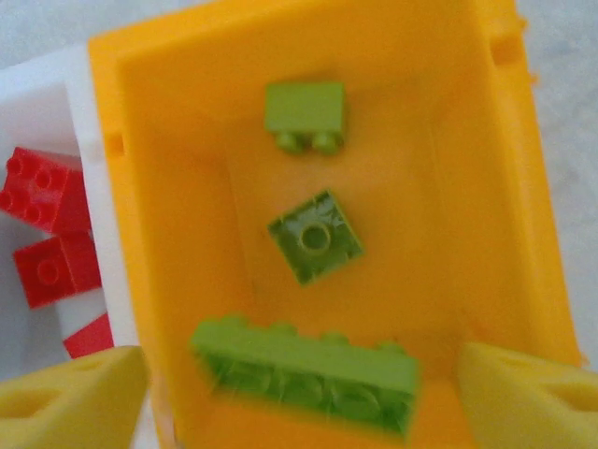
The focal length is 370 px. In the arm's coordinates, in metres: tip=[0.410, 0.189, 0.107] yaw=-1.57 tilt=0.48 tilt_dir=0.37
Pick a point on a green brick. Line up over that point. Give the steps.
Green brick: at (314, 236)
Going straight down, the gripper lands at: (333, 296)
Offset right in the picture ≈ -0.005 m
Offset up in the picture ≈ 0.029 m
Picture right, in the arm's axes = (cos(yaw), sin(yaw)) = (cos(-1.57), sin(-1.57)) = (0.001, -1.000)
Picture up, in the arm's axes = (-sin(yaw), cos(yaw)) = (1.000, 0.001)
Move = offset right × picture right + offset up × picture up = -0.005 × (0.001, -1.000) + 0.029 × (1.000, 0.001) = (0.029, 0.005) m
Target = tip + move = (0.410, 0.189) + (0.029, 0.005) = (0.439, 0.194) m
Distance to move = √(0.029² + 0.005²) = 0.029 m
Lined up to begin with (within 0.02 m)? 0.029 ≥ 0.02, so no
